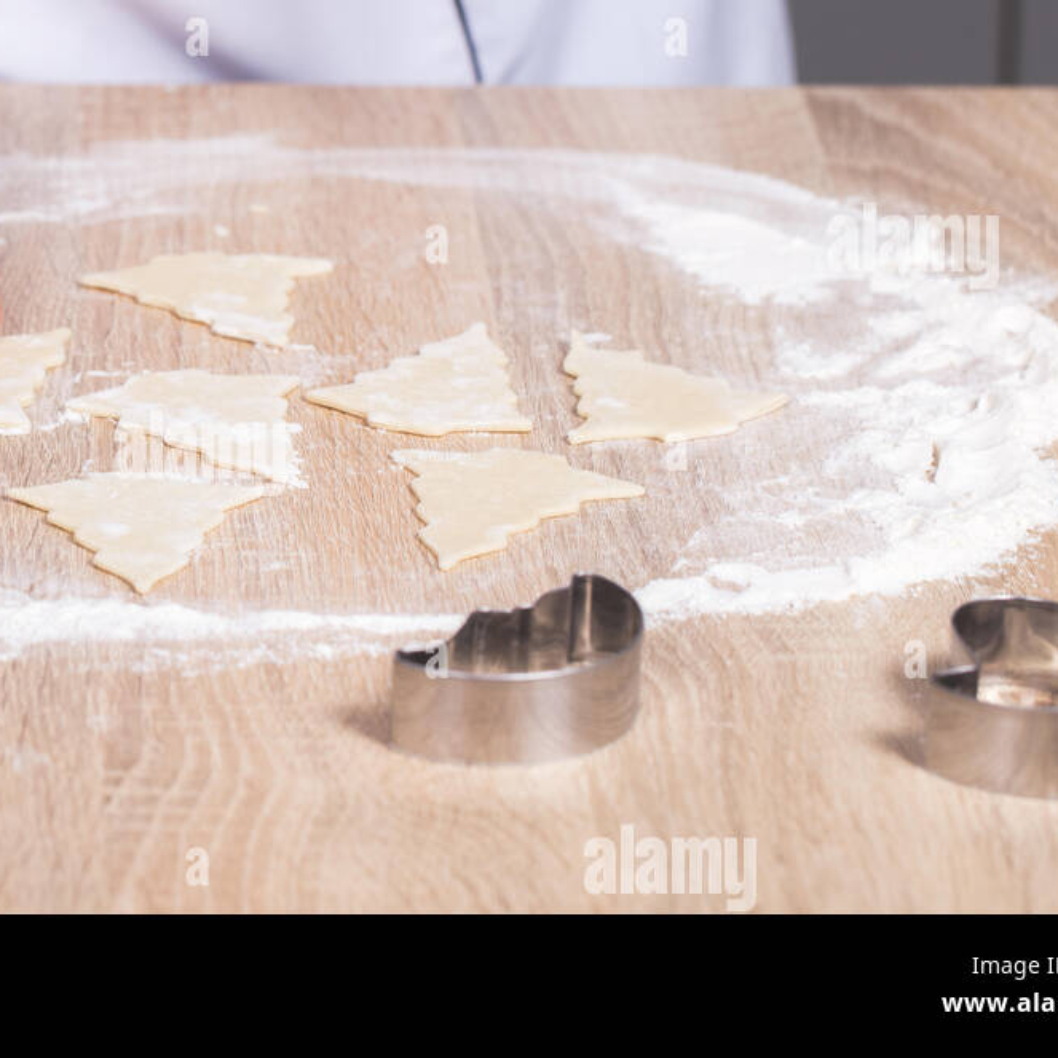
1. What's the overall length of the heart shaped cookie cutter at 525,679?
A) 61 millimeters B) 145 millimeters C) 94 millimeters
A
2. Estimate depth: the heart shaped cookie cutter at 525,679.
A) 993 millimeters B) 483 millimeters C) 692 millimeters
C
